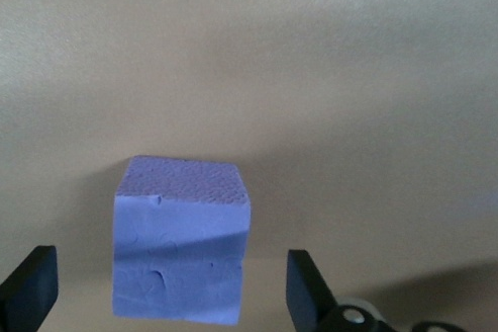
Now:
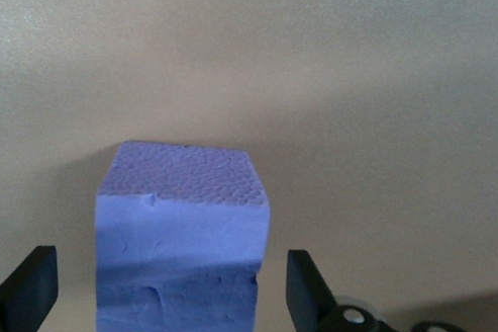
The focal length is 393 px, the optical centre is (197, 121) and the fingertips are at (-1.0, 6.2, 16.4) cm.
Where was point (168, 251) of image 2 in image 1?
[170, 241]
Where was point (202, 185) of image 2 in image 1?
[198, 189]
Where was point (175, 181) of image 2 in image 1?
[176, 186]
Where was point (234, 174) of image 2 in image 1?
[224, 181]
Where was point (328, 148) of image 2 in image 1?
[306, 161]
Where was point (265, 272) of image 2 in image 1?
[248, 259]
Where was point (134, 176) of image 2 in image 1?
[144, 182]
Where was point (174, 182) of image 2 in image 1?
[175, 187]
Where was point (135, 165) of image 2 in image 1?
[144, 174]
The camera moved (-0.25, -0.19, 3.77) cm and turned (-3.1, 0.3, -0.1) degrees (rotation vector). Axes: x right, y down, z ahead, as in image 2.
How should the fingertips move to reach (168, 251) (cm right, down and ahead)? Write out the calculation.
Match in image 1: (170, 241)
Lens distortion: small
With the camera's turn undone = (170, 241) rotated by (3.1, -0.3, 0.1) degrees = (168, 218)
Shift in y = 218 - 251 = -33 px
Pixels from centre = 218 - 121 = 97 px
Depth = (focal length × move down - pixels from centre × move ahead) / shift = (393 × (-0.19) - 97 × 3.77) / (-33) = (-74.67 - 365.69) / (-33) = -440.36 / (-33) = 13.3 cm
Right of the camera = (x - centre x) × depth / focal length = (168 - 197) × 13.3 / 393 = -1.0 cm
Down from the camera = (y - centre y) × depth / focal length = (251 - 121) × 13.3 / 393 = 4.4 cm
From the fingertips = (right, down, depth) - fingertips = (-1.0, 4.4, 13.3) - (-1.0, 6.2, 16.4) = (0.0, -1.8, -3.1) cm
Between the fingers? no
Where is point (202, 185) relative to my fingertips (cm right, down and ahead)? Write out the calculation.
Match in image 1: (198, 189)
Lens distortion: small
With the camera's turn undone = (198, 189) rotated by (3.1, -0.3, 0.1) degrees = (196, 167)
Shift in y = 167 - 185 = -18 px
Pixels from centre = 167 - 121 = 46 px
Depth = (focal length × move down - pixels from centre × move ahead) / shift = (393 × (-0.19) - 46 × 3.77) / (-18) = (-74.67 - 173.42) / (-18) = -248.09 / (-18) = 13.8 cm
Right of the camera = (x - centre x) × depth / focal length = (202 - 197) × 13.8 / 393 = 0.2 cm
Down from the camera = (y - centre y) × depth / focal length = (185 - 121) × 13.8 / 393 = 2.2 cm
From the fingertips = (right, down, depth) - fingertips = (0.2, 2.2, 13.8) - (-1.0, 6.2, 16.4) = (1.2, -4.0, -2.6) cm
Between the fingers? no
